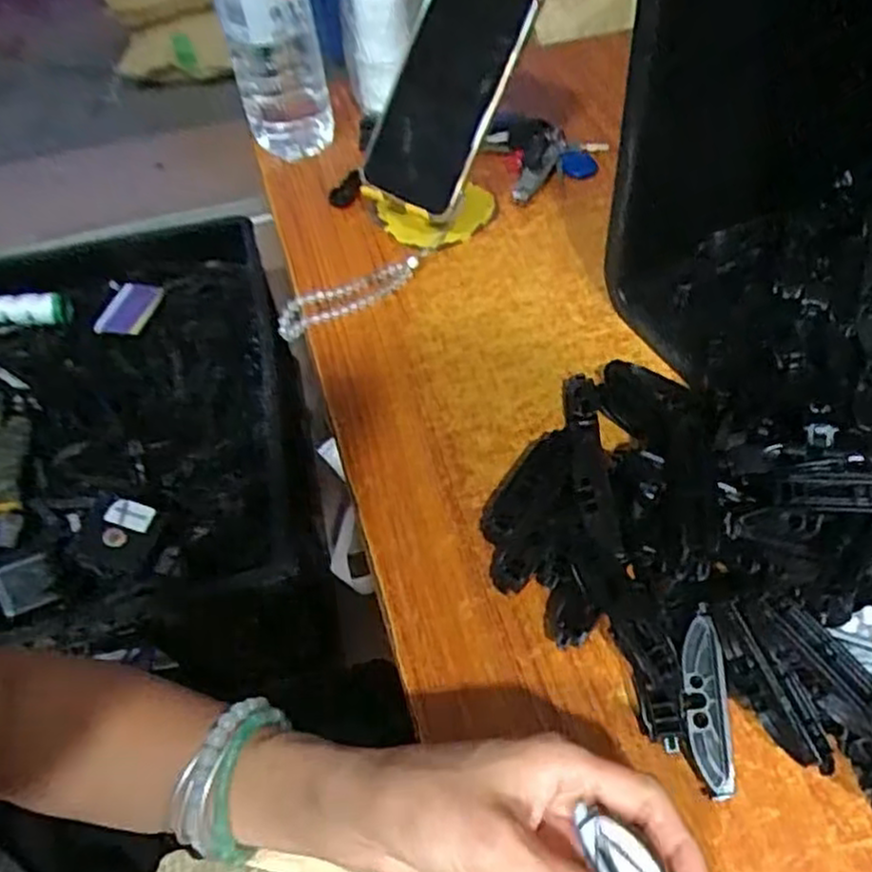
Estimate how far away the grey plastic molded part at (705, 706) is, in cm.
32.7
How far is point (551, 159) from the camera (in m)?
0.594
